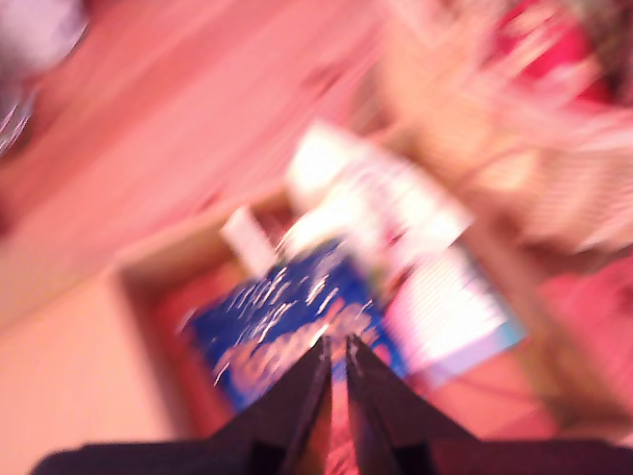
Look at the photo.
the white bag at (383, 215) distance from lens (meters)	0.266
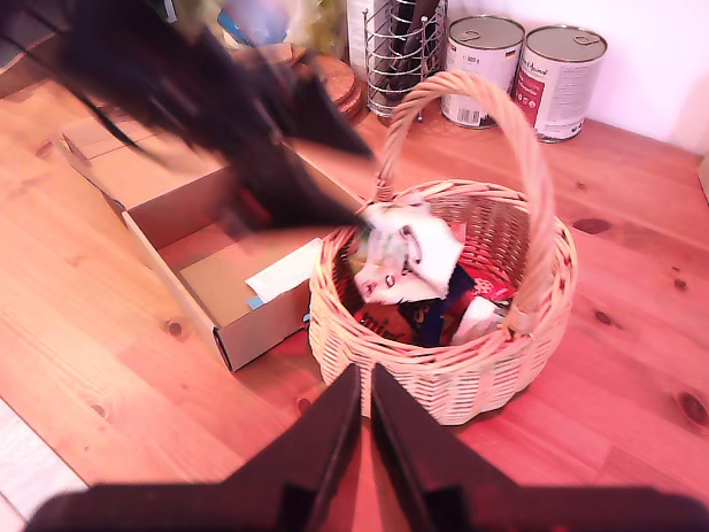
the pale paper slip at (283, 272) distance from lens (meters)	0.546
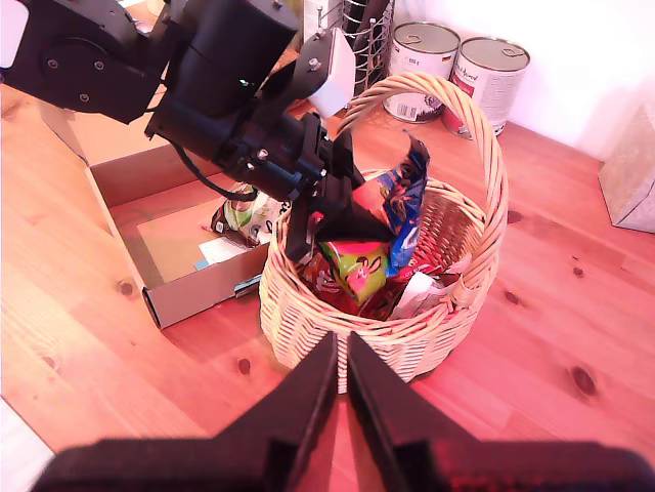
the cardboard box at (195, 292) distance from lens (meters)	0.446
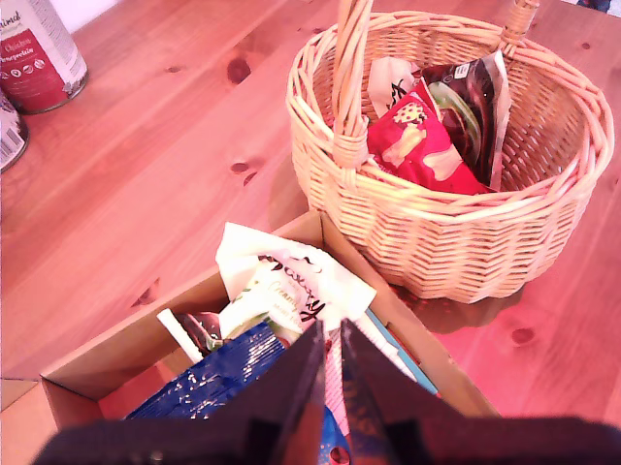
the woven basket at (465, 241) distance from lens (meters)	0.247
